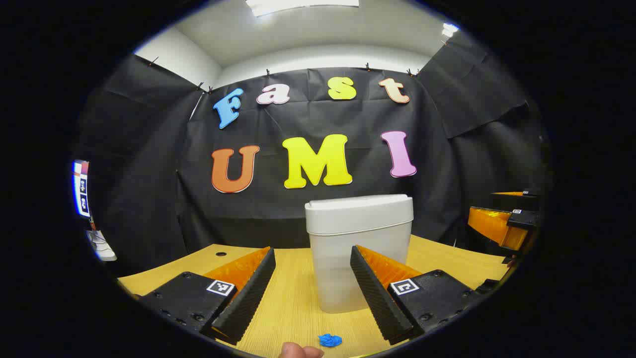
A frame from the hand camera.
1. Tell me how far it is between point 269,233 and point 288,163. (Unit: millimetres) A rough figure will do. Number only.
405
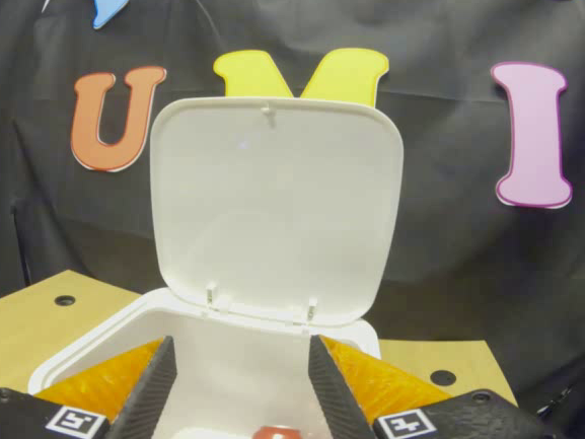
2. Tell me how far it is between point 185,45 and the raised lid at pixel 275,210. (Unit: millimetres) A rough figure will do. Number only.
628
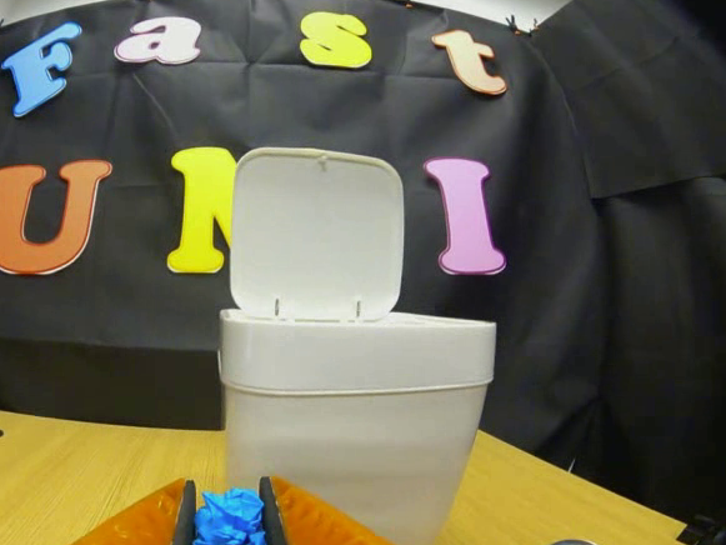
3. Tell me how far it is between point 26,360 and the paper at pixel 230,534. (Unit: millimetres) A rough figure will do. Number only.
750
